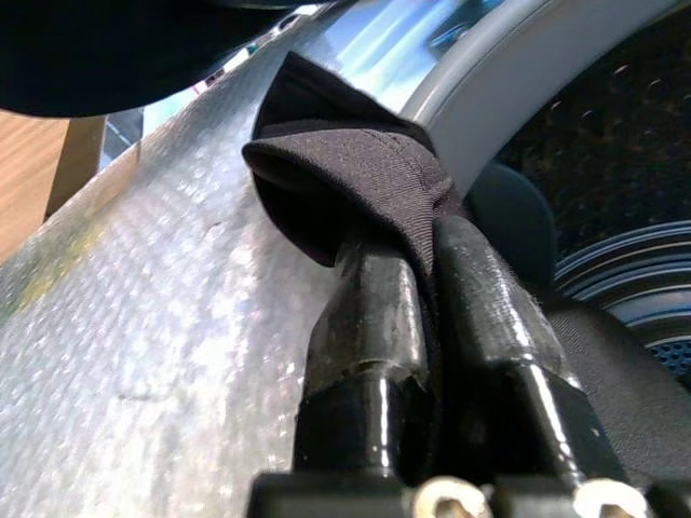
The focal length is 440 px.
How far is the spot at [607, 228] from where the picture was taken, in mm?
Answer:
588 millimeters
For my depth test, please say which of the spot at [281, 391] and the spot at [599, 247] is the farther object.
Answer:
the spot at [599, 247]
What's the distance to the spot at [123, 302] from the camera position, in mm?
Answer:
186 millimeters
